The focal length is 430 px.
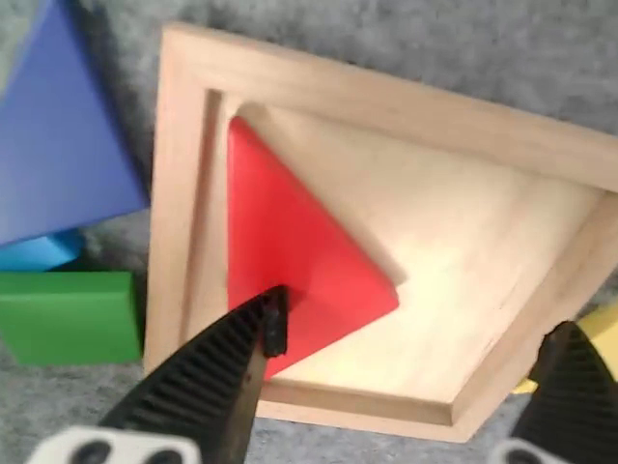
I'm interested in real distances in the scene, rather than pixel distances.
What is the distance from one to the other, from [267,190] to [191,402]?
0.053 m

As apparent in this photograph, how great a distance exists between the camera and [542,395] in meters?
0.090

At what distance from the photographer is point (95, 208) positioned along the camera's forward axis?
0.111 meters

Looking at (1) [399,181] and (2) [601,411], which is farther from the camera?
(1) [399,181]

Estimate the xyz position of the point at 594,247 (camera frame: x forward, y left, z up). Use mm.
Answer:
(121, -77, -4)

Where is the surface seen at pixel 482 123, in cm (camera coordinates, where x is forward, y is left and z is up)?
(10.1, -3.8, 2.5)

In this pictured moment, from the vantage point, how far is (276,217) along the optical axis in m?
0.117

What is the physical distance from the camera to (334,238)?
0.397ft

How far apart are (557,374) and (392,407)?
0.082 metres

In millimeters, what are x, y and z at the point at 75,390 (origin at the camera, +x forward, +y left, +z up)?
(159, 88, -57)

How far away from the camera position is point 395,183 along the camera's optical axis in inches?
4.53

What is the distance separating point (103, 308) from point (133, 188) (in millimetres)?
38

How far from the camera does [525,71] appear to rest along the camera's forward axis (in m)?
0.100

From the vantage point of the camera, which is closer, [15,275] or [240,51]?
[240,51]

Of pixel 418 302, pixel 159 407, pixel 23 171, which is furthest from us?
pixel 418 302

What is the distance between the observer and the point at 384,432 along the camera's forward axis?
16.6 centimetres

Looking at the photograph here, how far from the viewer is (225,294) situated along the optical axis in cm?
13.7

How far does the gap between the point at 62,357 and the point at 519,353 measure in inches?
5.74

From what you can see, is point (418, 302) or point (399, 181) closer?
point (399, 181)

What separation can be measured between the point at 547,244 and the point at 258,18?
3.90 inches

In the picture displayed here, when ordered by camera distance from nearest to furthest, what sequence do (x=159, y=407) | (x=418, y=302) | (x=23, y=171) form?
(x=159, y=407) → (x=23, y=171) → (x=418, y=302)

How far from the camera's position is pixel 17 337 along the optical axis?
128mm

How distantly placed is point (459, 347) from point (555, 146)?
0.078 metres
